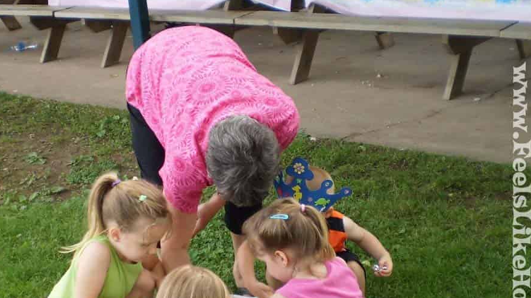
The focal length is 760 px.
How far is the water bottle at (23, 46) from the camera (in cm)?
834.4
